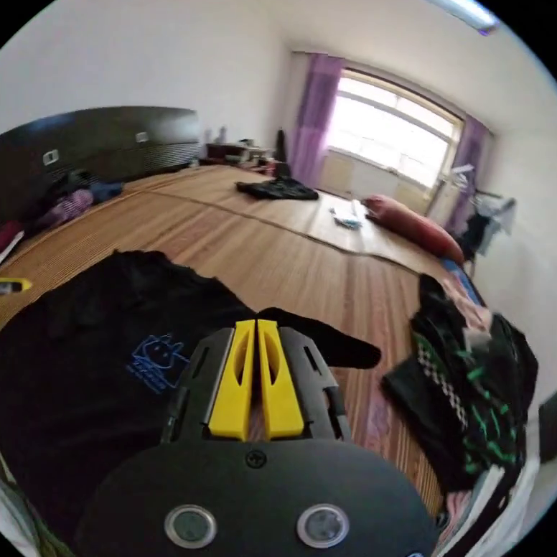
As far as I can tell, the spot at 199,258 is 0.6 m from the camera.
In the real scene, the spot at 358,426 and the spot at 173,127 are separated by 2.2 m, point to point.
Of the spot at 314,122 and the spot at 283,250, the one in front from the camera's view is the spot at 283,250.
In this photo, of the spot at 173,127 and the spot at 358,426, the more distant one is the spot at 173,127.
From the viewpoint of this photo, the spot at 334,169 is 3.7 m away.
